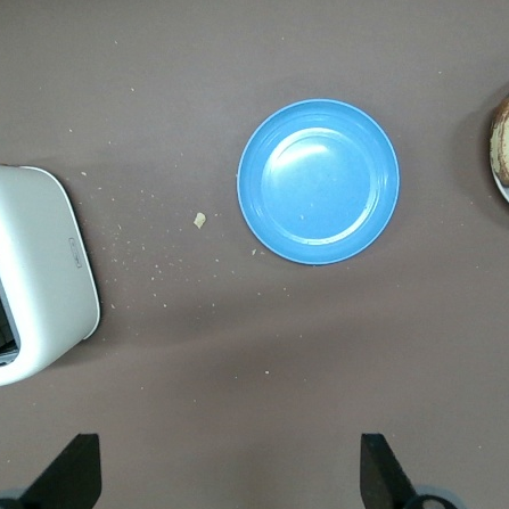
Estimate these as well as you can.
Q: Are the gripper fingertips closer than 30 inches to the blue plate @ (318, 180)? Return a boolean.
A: True
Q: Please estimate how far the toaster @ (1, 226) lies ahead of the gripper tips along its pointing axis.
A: 10.2 inches.
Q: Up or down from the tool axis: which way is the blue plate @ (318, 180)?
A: Up.
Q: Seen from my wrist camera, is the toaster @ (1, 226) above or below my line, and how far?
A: 3.4 inches up.
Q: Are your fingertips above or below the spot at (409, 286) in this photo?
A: Below.
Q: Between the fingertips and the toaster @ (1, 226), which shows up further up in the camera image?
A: The toaster @ (1, 226).
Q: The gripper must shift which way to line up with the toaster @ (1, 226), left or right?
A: Left.
